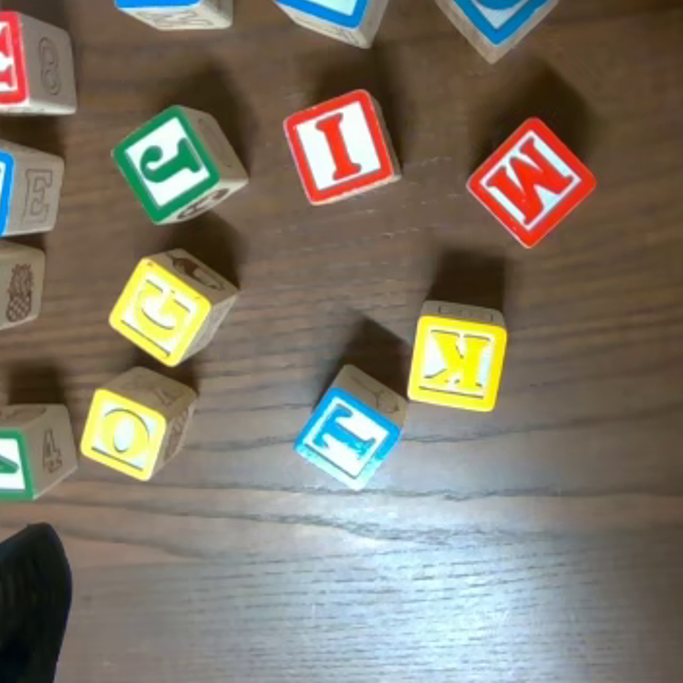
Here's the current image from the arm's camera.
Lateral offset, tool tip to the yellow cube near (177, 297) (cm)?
It comes to 6.8 centimeters left.
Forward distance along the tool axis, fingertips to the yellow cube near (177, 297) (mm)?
I'd say 135 millimeters.
